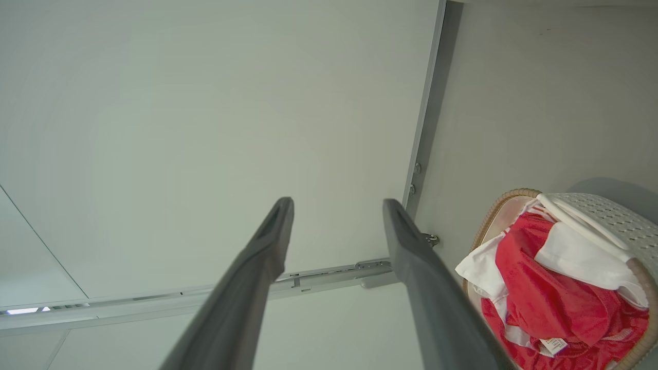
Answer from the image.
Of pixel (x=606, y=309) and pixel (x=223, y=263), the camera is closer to pixel (x=606, y=309).
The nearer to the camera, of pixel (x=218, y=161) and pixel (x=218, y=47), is pixel (x=218, y=47).
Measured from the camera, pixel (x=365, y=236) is 40.2 in away.
